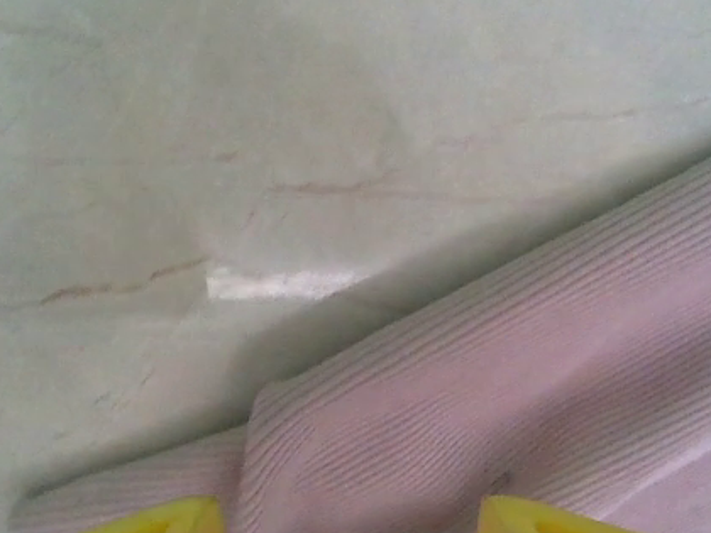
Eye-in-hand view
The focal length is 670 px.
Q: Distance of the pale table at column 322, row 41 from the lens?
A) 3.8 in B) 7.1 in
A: A
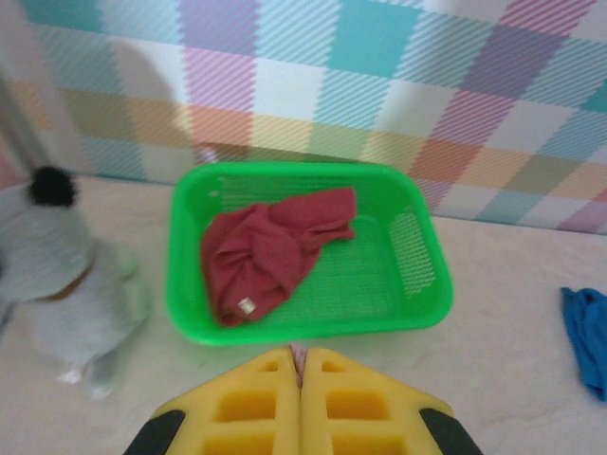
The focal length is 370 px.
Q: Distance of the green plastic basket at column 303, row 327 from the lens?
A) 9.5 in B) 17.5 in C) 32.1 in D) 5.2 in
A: B
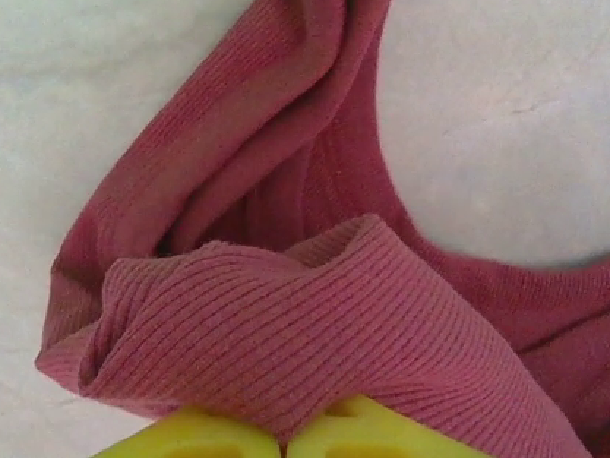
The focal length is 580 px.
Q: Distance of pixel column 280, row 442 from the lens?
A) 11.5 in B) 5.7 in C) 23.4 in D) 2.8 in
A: D
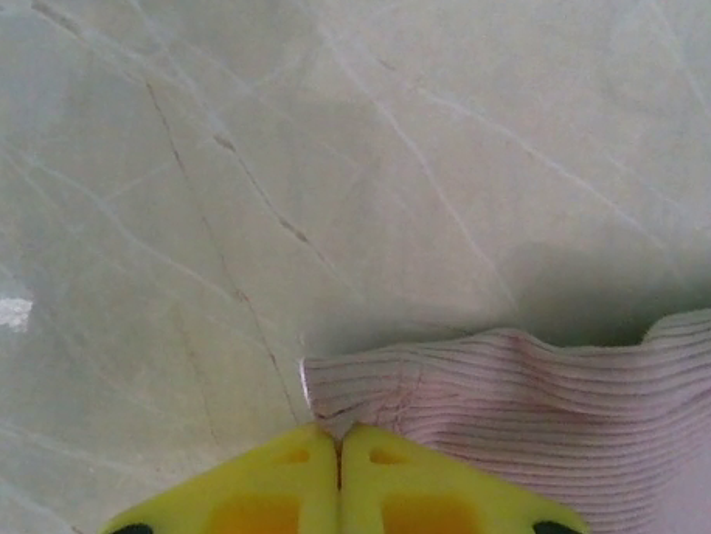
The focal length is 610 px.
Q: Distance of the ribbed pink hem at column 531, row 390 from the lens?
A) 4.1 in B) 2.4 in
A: A
